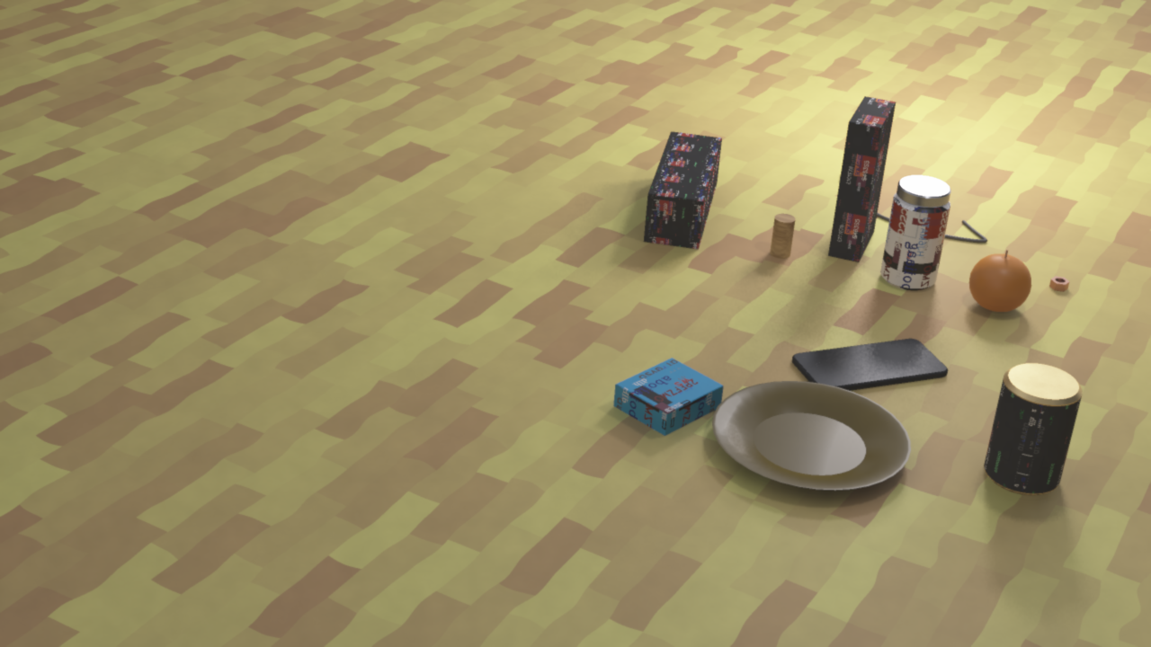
Of the plate at x=811, y=435 and the jar at x=915, y=233, the one farther from the camera is the jar.
The camera sees the box at x=668, y=396 at a depth of 1.6 m.
Between the spot at pixel x=791, y=465 and the spot at pixel x=858, y=117, the one that comes first in depth is the spot at pixel x=791, y=465.
Measured point to point, the jar at x=915, y=233 and the plate at x=811, y=435 are 0.4 m apart.
The z-distance from the camera to the spot at pixel x=1049, y=382 is 1.5 m.
